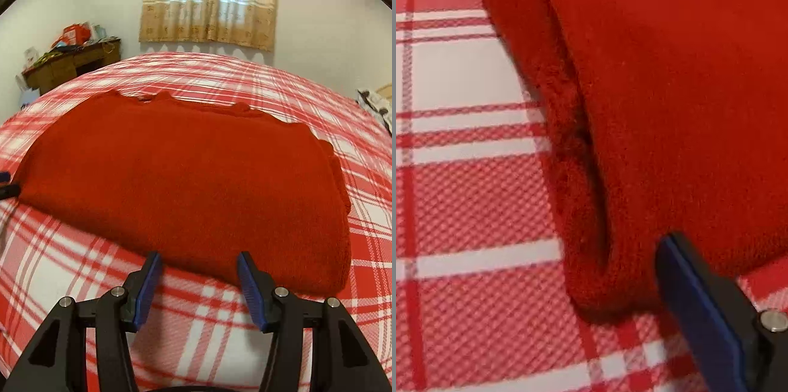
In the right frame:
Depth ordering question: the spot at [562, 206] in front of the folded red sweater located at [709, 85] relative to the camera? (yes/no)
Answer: yes
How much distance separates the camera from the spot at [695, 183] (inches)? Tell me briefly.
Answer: Around 5.4 inches.
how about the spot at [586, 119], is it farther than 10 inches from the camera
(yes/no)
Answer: no
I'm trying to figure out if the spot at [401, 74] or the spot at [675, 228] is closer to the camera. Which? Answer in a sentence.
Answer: The spot at [675, 228] is in front.
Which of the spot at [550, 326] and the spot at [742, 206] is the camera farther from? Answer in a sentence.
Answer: It would be the spot at [742, 206].
